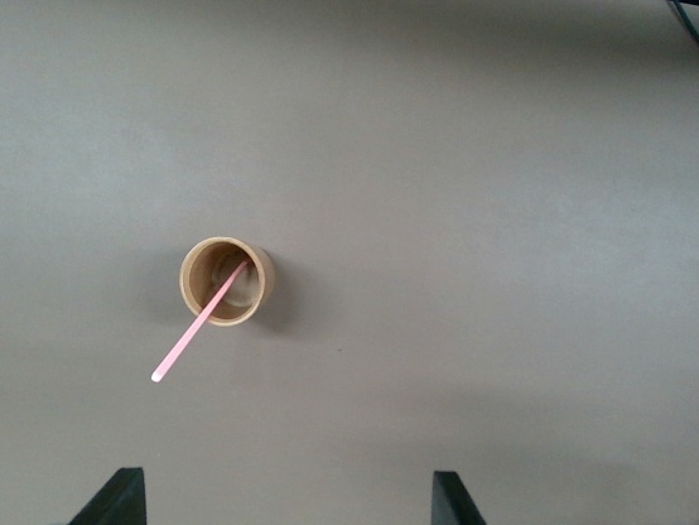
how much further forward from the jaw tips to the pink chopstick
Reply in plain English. Close to 29.6 cm.
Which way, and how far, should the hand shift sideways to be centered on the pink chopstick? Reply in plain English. 9.8 cm left, roughly.
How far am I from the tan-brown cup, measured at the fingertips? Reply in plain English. Distance is 42.3 cm.
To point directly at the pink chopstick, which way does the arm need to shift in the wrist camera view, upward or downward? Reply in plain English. Up from the camera's view.
